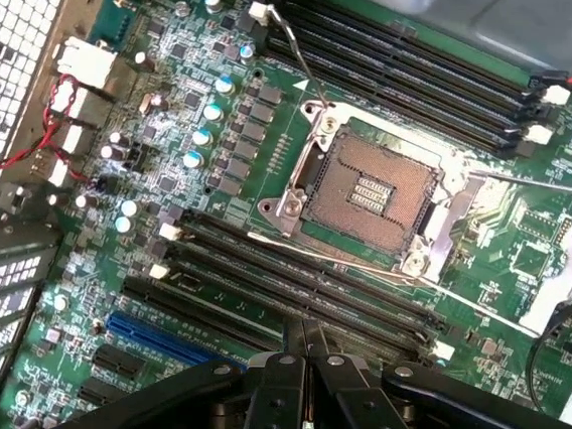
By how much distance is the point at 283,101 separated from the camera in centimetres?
20.8

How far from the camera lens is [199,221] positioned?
0.20 metres

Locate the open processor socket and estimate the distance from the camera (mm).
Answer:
[369, 188], 209 mm

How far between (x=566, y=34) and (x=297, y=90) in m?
0.12

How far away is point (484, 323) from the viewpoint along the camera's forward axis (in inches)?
8.38

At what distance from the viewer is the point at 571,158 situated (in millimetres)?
210

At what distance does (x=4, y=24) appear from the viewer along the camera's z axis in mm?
144

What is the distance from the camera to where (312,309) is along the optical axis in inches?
8.20

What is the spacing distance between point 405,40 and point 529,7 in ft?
0.18

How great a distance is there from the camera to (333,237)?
0.21 meters

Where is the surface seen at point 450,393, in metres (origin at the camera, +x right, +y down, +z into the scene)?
(0.039, 0.042, 0.094)

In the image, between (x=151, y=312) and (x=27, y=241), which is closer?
(x=27, y=241)

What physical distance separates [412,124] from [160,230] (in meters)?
0.14

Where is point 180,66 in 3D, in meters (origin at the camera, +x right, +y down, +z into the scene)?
(-0.056, -0.078, 0.208)

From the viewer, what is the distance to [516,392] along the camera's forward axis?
0.21m

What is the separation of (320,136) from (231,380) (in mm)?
140

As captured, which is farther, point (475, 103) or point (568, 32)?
point (475, 103)
